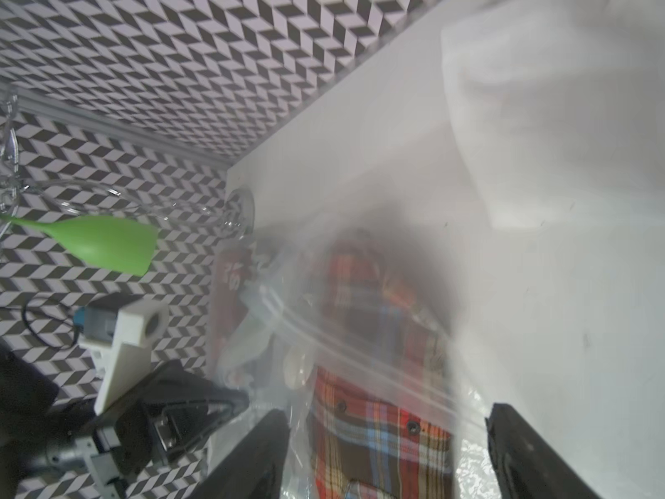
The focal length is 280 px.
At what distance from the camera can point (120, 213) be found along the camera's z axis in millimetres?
673

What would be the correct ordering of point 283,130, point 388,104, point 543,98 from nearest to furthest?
point 543,98 → point 388,104 → point 283,130

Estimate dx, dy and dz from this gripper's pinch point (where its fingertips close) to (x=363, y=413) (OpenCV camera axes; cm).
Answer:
(1.5, 8.2, 14.8)

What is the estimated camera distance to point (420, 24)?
12.76 inches

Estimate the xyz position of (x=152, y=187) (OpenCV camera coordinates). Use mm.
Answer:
(-425, -138, 711)

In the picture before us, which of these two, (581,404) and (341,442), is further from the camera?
(341,442)

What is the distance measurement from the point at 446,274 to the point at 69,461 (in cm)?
33.8

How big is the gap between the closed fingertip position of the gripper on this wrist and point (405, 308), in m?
0.160

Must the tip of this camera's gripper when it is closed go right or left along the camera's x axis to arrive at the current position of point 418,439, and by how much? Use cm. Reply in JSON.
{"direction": "right", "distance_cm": 5.7}

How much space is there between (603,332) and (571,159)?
4.54 inches

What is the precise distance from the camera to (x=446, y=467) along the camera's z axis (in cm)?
21.5

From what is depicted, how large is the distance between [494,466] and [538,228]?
18.1 centimetres

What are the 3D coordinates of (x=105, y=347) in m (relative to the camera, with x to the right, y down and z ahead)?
(-0.179, 0.072, 0.237)

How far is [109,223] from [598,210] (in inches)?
22.95

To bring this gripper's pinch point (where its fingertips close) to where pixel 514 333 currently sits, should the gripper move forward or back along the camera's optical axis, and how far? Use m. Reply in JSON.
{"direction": "forward", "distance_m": 0.112}

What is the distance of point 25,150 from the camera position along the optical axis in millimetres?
585

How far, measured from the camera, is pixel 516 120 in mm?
225

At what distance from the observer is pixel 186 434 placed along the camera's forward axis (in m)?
0.253

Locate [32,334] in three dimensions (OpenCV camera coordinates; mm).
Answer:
(-569, 153, 584)

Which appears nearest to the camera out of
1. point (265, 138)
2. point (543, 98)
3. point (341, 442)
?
point (543, 98)

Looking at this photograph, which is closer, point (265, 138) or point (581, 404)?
point (581, 404)

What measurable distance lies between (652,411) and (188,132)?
80.3cm

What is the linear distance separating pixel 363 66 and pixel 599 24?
0.876ft

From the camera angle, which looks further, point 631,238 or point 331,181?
point 331,181

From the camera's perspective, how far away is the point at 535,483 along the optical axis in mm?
58

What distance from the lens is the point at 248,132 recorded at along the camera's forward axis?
2.084ft

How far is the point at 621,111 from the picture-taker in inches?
6.88
